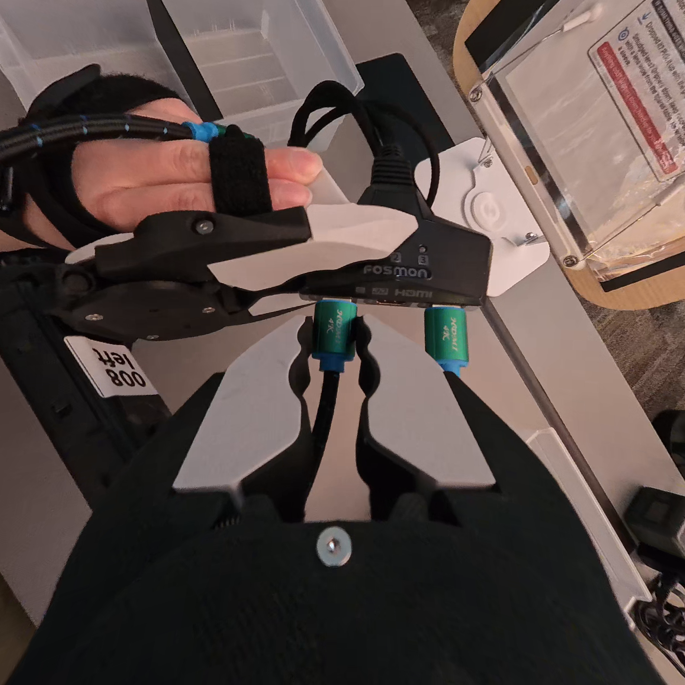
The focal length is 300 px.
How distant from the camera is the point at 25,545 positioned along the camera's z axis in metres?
0.262

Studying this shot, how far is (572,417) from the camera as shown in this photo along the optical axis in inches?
18.10

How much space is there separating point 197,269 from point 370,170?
38.0cm

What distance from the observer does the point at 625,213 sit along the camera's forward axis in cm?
27.3

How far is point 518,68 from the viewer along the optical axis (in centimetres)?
27.6

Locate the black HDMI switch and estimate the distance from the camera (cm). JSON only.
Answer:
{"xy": [445, 262], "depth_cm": 14.1}

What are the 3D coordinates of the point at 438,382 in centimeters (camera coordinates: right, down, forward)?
(2.9, 1.2, 9.1)

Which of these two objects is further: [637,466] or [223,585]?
[637,466]

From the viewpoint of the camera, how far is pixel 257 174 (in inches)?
4.51

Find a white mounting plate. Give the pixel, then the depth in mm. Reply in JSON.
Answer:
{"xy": [484, 212], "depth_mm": 446}

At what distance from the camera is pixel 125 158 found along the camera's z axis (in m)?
0.113

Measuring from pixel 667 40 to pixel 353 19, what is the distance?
403mm

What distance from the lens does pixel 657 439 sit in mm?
506

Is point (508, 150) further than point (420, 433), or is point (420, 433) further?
point (508, 150)

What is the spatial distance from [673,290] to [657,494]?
369 mm

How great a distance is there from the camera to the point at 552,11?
250 mm

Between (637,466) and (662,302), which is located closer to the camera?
(662,302)

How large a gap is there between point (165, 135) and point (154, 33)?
1.273ft

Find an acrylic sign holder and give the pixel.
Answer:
(600,135)

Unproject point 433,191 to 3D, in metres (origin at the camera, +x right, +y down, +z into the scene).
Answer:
(0.085, -0.142, 0.279)

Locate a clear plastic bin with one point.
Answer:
[232, 38]
